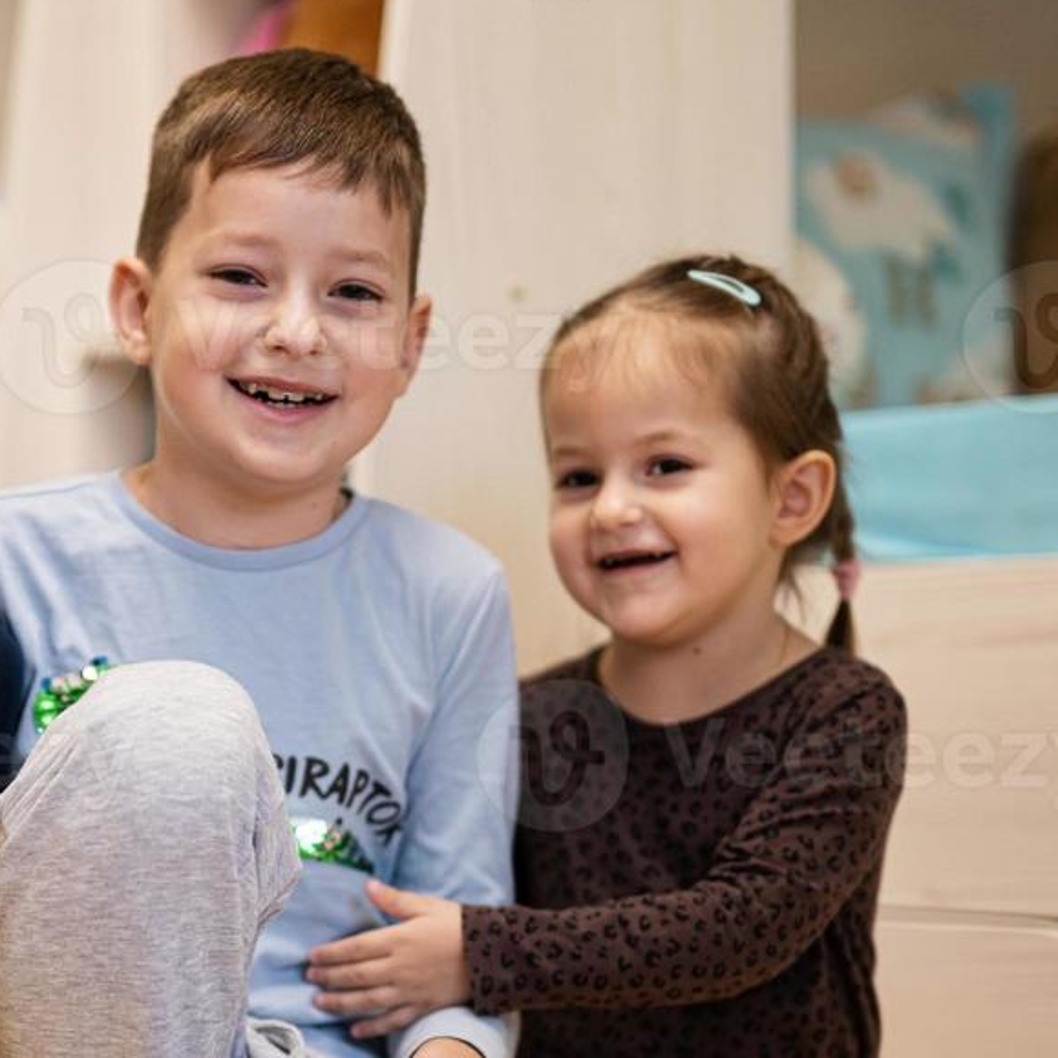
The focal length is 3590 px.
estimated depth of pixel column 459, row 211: 2.49 m
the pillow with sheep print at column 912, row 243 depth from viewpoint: 3.01 m
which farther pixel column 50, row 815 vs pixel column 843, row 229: pixel column 843, row 229
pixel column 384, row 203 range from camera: 2.19 m
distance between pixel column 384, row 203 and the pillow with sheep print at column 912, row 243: 0.96 m
